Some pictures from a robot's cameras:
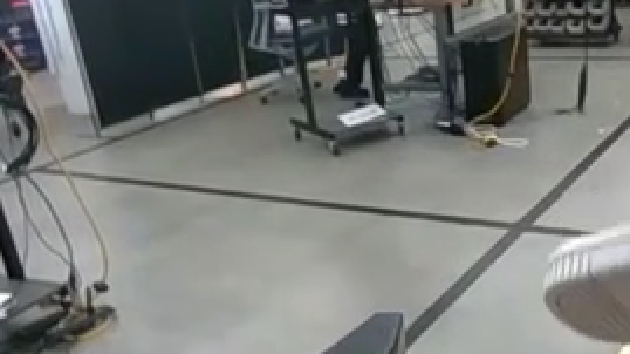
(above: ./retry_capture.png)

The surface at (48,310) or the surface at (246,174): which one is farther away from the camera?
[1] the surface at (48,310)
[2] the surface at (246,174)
[2]
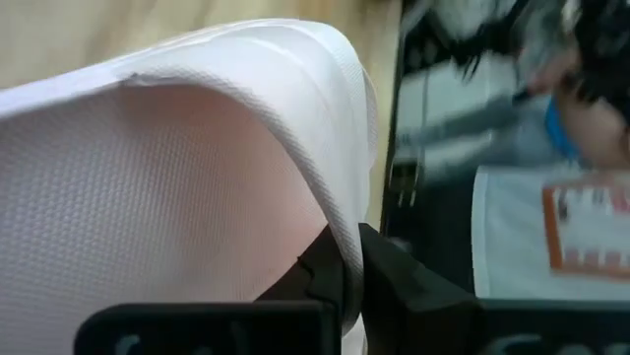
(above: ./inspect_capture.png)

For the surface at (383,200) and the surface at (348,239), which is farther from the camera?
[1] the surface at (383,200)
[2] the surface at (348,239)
[1]
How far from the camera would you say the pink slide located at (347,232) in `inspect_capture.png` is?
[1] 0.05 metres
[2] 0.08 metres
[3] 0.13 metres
[2]
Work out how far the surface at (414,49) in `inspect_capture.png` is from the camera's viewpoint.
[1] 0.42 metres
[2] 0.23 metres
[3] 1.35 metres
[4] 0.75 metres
[4]
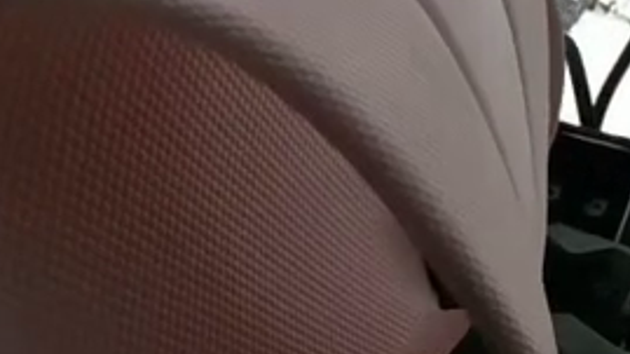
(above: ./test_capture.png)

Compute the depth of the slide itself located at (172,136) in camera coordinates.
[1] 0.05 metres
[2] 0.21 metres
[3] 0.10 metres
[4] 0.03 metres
[3]
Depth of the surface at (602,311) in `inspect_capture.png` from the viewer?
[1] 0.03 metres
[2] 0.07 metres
[1]
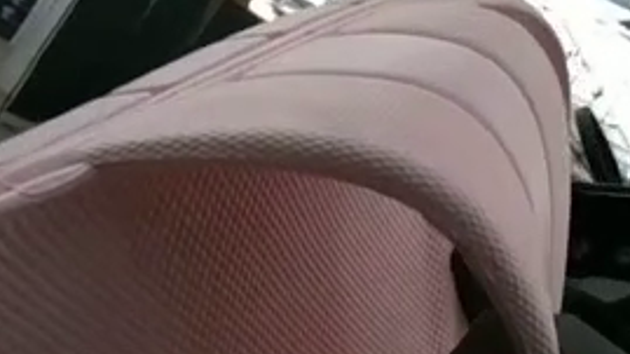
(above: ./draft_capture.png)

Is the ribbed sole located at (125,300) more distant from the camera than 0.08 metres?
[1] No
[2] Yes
[2]
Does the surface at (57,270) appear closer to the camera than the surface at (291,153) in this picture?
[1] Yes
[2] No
[2]
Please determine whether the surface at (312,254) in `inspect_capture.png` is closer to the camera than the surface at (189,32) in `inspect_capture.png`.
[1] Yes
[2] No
[1]
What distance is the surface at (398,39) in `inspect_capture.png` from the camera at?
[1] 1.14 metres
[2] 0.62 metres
[2]
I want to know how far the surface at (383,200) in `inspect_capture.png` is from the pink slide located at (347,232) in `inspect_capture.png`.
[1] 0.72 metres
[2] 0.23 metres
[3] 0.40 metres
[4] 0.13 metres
[3]
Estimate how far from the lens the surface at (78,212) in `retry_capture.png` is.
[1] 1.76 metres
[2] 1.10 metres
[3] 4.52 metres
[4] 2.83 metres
[3]
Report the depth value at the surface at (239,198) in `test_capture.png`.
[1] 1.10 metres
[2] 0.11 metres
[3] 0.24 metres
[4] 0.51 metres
[2]
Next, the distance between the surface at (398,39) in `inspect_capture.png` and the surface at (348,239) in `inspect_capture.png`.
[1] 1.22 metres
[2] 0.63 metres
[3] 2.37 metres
[2]
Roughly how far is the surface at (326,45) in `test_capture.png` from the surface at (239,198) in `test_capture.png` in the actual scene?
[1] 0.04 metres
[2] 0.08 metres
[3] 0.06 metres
[1]
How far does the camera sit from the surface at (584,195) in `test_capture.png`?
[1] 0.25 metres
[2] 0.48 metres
[1]
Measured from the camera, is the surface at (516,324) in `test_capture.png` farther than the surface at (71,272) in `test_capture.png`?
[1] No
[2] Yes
[1]
